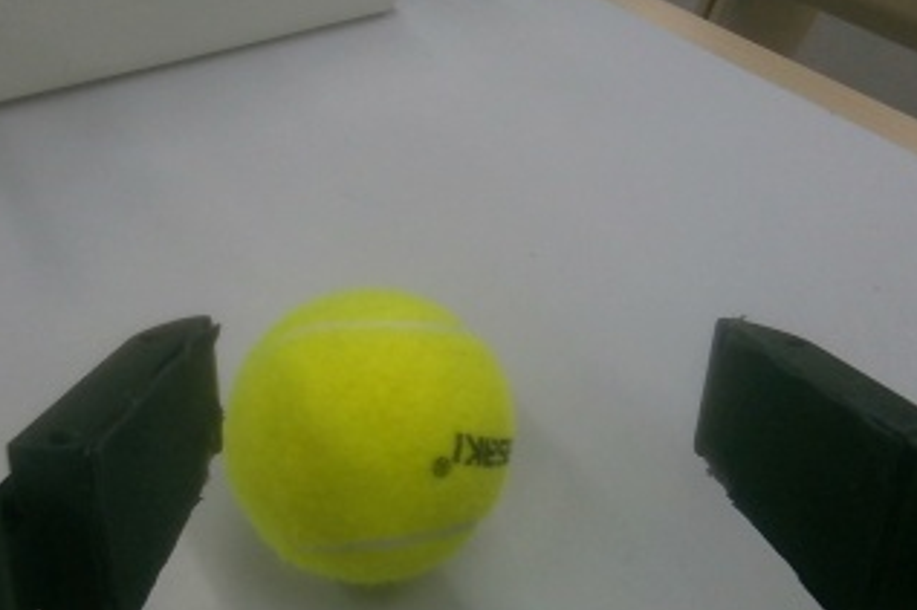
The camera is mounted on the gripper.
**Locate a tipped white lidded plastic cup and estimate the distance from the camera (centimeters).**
Not visible.

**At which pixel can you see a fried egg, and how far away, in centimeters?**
Fried egg not found.

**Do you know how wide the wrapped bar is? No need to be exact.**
Not in this picture.

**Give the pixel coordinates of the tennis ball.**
<368, 432>

